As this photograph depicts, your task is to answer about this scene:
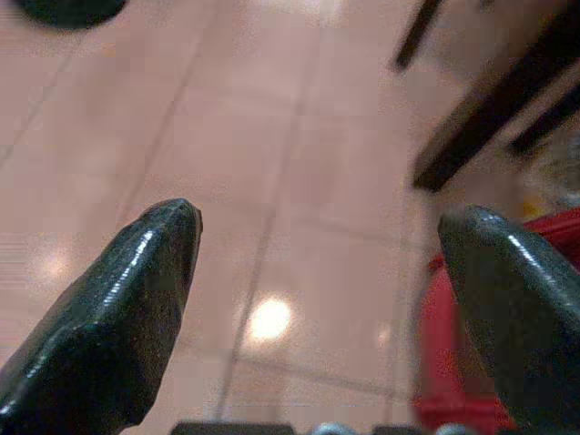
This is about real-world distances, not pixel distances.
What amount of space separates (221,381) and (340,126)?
62.5cm

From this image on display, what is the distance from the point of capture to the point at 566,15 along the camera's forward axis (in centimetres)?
42.6

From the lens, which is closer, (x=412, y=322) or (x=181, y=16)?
(x=412, y=322)

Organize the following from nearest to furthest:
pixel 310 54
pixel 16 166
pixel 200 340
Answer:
pixel 200 340 < pixel 16 166 < pixel 310 54

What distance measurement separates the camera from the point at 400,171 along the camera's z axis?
87.8 centimetres

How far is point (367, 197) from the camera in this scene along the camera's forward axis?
85.1 cm

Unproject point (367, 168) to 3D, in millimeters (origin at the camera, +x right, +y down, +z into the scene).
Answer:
(183, -115, 875)

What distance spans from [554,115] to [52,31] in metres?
1.222

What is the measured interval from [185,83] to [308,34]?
0.374 meters

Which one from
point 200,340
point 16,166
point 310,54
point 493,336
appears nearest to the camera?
point 493,336

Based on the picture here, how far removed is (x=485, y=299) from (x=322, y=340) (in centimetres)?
67.3

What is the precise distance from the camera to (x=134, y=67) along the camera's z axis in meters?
0.930

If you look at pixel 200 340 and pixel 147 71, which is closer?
pixel 200 340

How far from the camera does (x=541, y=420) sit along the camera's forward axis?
0.064m

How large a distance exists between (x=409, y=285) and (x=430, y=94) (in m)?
0.520

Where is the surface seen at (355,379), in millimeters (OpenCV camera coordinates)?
(122, 299, 692)

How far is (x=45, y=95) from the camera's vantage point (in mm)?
883

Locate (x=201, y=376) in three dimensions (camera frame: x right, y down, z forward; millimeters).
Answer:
(-158, 285, 670)

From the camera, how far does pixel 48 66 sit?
91.3 cm

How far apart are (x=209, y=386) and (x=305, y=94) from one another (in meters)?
0.700

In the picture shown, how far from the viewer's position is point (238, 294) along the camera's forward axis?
2.423 feet

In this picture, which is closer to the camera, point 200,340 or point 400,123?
point 200,340

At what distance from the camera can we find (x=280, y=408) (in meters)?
0.660
